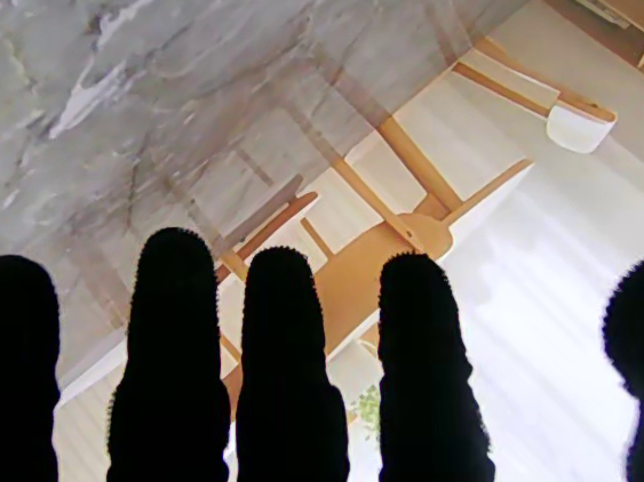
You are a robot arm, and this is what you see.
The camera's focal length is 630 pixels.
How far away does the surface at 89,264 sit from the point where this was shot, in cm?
29.3 cm
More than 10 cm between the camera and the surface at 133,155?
yes
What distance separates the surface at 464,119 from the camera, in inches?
21.5 in
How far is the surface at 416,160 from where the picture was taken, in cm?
53.8 cm
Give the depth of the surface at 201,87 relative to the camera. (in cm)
21.8 cm
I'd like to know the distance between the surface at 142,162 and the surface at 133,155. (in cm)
1.3 cm
